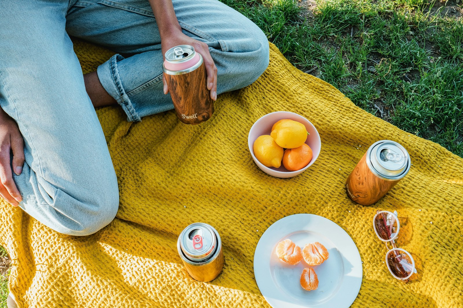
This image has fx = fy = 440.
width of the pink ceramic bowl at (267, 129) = 139 mm
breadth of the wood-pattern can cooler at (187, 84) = 64 mm
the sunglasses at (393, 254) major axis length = 134 mm
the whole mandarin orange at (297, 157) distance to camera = 795 mm
